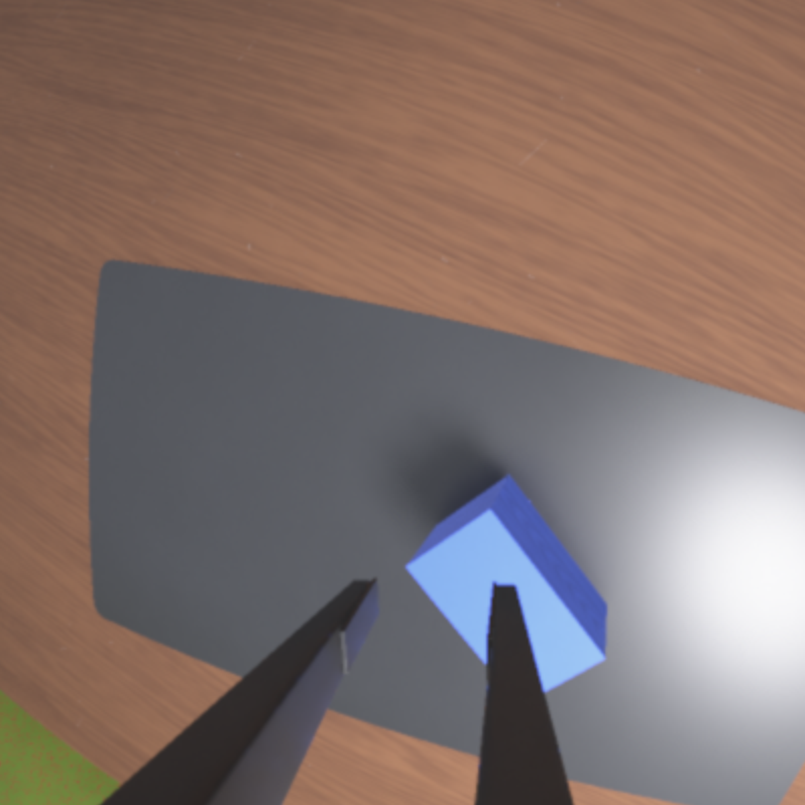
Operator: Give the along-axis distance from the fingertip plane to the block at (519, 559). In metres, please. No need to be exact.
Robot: 0.15 m or so.
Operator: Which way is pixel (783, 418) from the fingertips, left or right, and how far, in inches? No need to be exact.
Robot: From here, 6 in to the right.
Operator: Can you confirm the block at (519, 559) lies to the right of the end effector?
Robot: Yes.
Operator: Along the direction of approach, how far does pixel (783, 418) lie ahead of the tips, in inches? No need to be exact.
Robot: Approx. 7 in.
